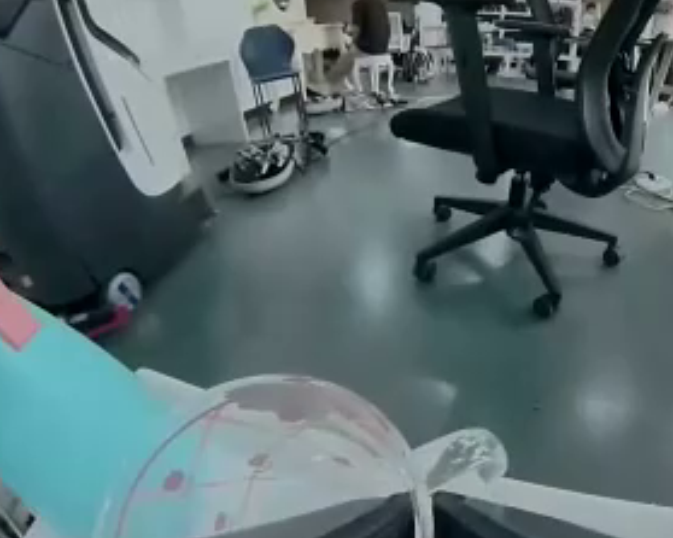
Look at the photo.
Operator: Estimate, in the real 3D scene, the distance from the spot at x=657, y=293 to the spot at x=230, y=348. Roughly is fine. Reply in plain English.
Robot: The direct distance between the spot at x=657, y=293 and the spot at x=230, y=348 works out to 1238 mm.
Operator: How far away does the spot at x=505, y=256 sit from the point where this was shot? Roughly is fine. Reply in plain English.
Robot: By my estimate, the spot at x=505, y=256 is 1070 mm from the camera.
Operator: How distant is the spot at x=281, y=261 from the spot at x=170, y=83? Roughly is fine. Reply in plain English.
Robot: The real-world distance between the spot at x=170, y=83 and the spot at x=281, y=261 is approximately 2178 mm.
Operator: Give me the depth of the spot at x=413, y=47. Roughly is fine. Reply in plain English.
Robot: Relative to the camera, the spot at x=413, y=47 sits at a depth of 5028 mm.
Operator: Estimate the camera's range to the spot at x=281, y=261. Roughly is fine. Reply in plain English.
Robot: The spot at x=281, y=261 is at a depth of 1265 mm.
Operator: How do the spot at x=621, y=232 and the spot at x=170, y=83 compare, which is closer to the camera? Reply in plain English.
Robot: From the camera's viewpoint, the closer of the spot at x=621, y=232 and the spot at x=170, y=83 is the spot at x=621, y=232.
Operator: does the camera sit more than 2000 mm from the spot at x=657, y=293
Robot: no
